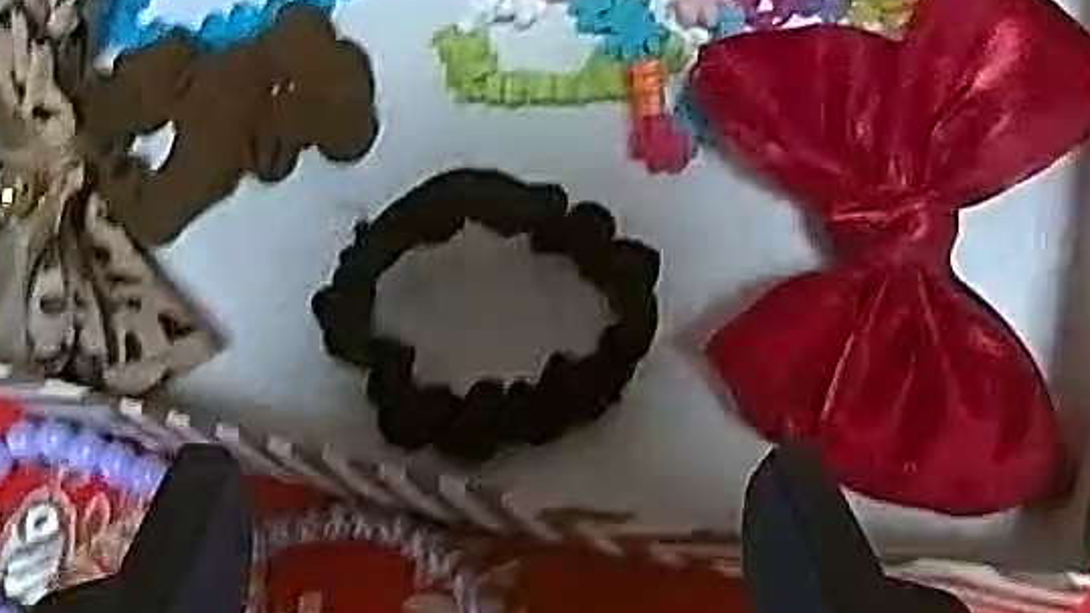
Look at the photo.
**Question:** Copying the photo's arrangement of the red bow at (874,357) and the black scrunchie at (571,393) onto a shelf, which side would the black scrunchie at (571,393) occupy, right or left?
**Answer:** left

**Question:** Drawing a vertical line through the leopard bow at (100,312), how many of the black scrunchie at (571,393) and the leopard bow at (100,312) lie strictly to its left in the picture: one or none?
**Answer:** none

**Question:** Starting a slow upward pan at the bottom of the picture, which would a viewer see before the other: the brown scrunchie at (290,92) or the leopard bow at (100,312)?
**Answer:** the leopard bow

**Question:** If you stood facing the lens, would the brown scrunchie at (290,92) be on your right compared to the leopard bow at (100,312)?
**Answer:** no

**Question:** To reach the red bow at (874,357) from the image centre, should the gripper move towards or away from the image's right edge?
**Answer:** towards

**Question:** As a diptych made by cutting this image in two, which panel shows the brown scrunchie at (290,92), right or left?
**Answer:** left

